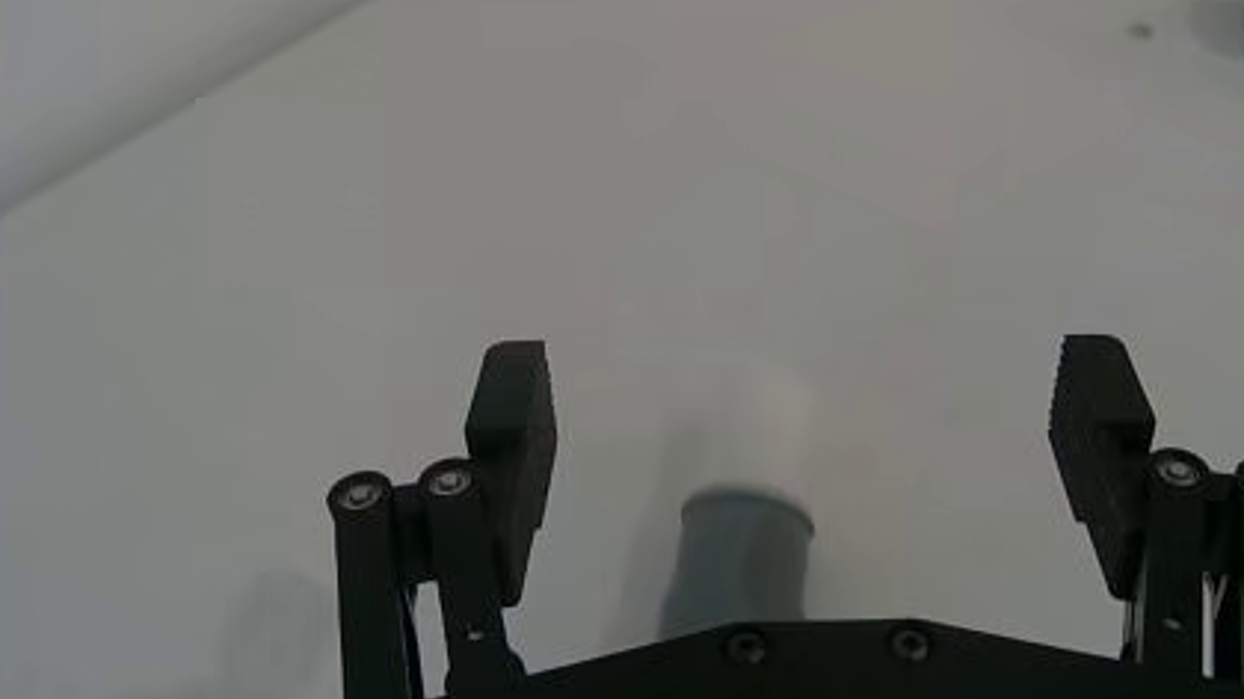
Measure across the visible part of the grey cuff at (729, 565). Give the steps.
Physical size ≈ 2.4 cm
Opposite edges: (676, 559), (808, 575)
Size in pixels = √((808 − 676)² + (575 − 559)²) = 133 px
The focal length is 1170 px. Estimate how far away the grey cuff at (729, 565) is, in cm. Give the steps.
Distance = focal length × physical size ÷ size in pixels = 1170 × 2.4 ÷ 133 = 21.1 cm
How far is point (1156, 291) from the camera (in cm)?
26.6
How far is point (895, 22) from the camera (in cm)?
31.1
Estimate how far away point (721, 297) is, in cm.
25.2
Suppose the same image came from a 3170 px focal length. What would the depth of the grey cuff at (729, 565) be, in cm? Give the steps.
Distance = focal length × physical size ÷ size in pixels = 3170 × 2.4 ÷ 133 = 57.2 cm
